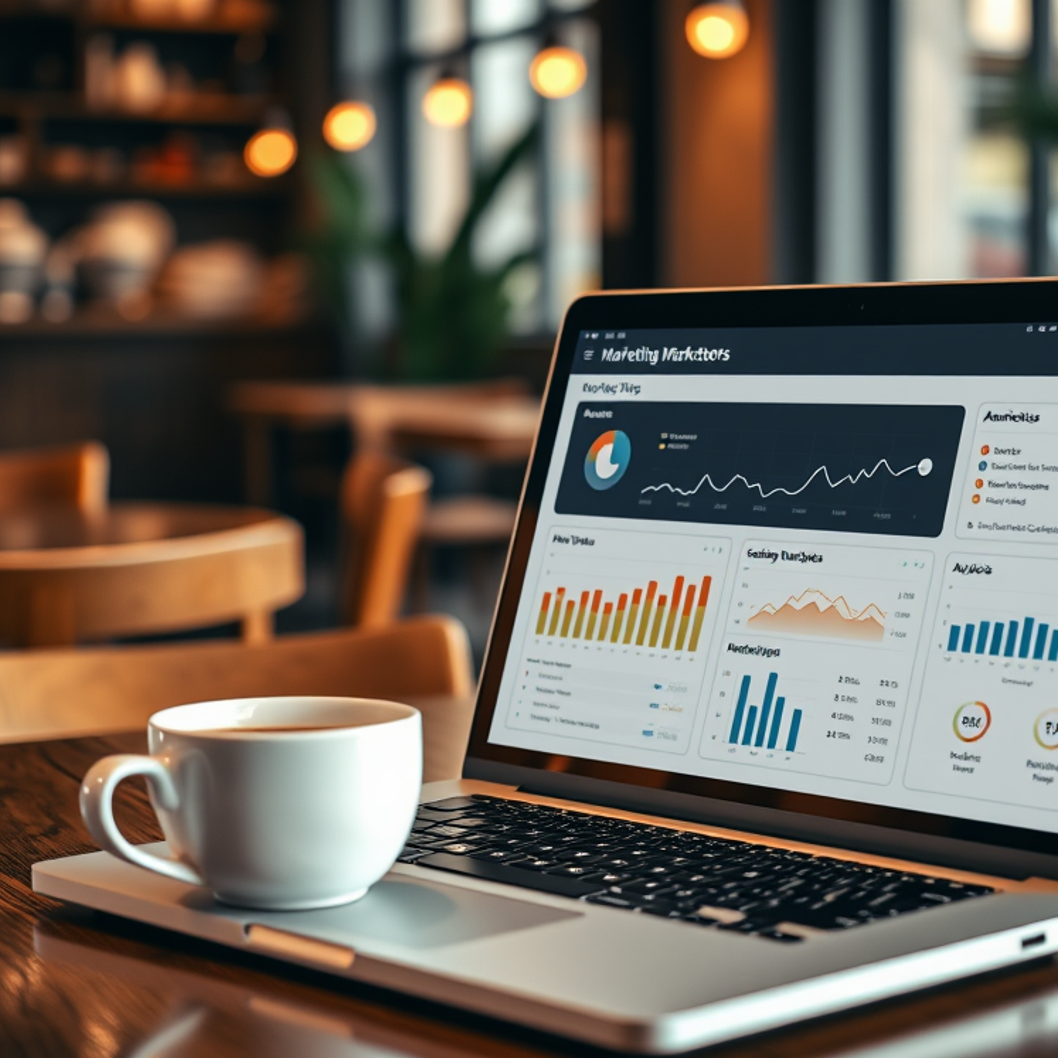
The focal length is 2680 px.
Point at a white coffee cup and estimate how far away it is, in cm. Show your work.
Pixel: (271, 798)
Opposite edges: (80, 806), (419, 789)
Size in pixels = √((419 − 80)² + (806 − 789)²) = 339 px
True size ≈ 11.4 cm
Depth = focal length × true size ÷ size in pixels = 2680 × 11.4 ÷ 339 = 90.1 cm
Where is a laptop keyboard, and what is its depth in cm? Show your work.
Pixel: (666, 868)
Opposite edges: (412, 830), (992, 891)
Size in pixels = √((992 − 412)² + (891 − 830)²) = 583 px
True size ≈ 20.6 cm
Depth = focal length × true size ÷ size in pixels = 2680 × 20.6 ÷ 583 = 94.7 cm
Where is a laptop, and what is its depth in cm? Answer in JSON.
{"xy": [800, 659], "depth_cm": 102.2}
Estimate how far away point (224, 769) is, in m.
0.89
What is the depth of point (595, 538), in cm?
110.9
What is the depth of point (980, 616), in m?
0.98
